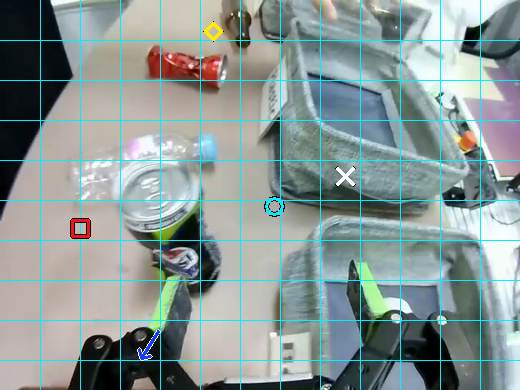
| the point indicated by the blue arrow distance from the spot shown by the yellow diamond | 58.9 cm |
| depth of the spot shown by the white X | 28.2 cm |
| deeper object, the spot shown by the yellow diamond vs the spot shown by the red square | the spot shown by the yellow diamond |
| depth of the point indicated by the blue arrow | 8.1 cm |
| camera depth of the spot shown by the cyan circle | 33.4 cm |
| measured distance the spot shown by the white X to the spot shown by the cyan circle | 9.1 cm |
